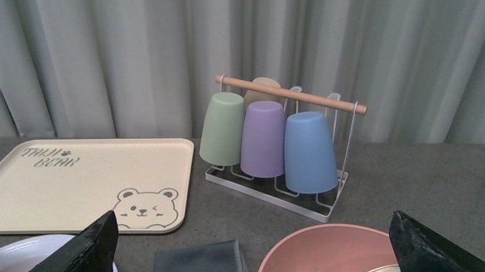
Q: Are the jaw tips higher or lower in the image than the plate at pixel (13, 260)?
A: Higher.
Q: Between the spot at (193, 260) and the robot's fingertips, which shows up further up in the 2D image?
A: The robot's fingertips.
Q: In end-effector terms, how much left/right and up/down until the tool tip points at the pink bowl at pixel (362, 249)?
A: Right: 152 millimeters / down: 217 millimeters.
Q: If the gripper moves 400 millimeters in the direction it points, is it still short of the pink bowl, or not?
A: No.
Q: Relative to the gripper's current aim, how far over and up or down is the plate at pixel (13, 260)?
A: Left: 279 millimeters / down: 275 millimeters.
